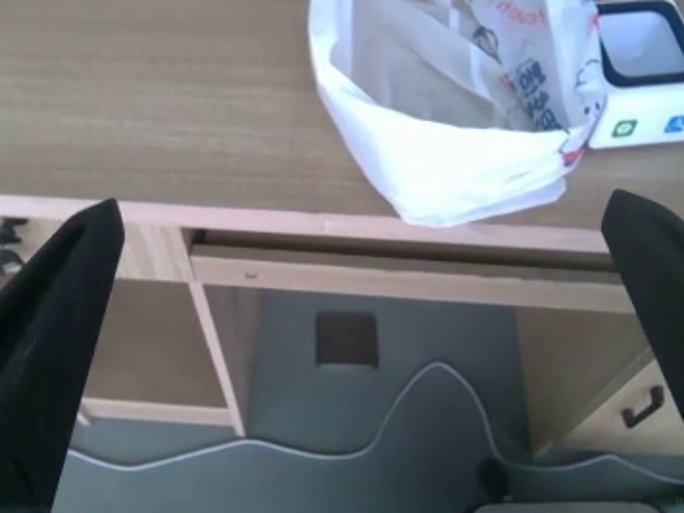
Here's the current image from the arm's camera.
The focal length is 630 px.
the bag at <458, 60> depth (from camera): 53.0 centimeters
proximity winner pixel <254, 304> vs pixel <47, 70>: Pixel <47, 70>
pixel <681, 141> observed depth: 51.5 centimeters
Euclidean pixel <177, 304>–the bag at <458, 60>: 64.1 centimeters
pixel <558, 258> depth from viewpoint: 54.4 centimeters
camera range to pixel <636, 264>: 12.4 centimeters
